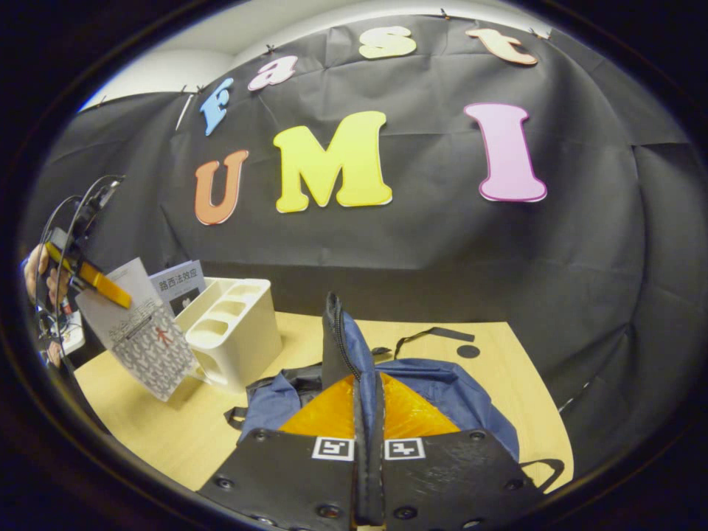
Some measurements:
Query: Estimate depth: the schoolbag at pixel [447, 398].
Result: 31.0 cm
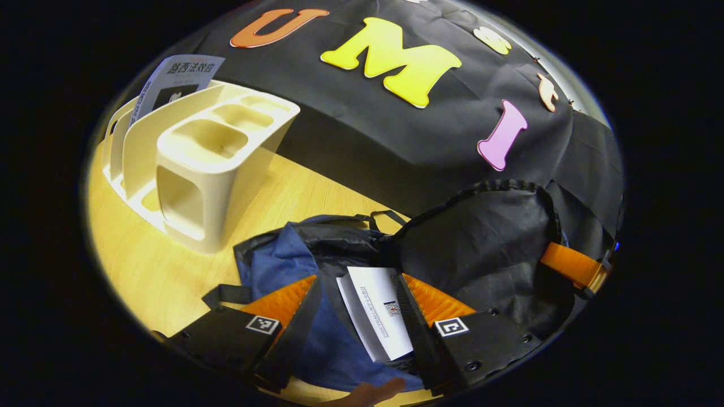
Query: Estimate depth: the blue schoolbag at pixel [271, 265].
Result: 16.1 cm
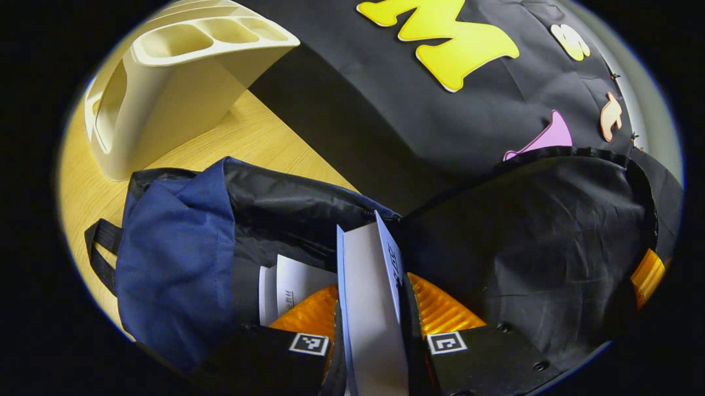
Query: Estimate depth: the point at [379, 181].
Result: 50.8 cm
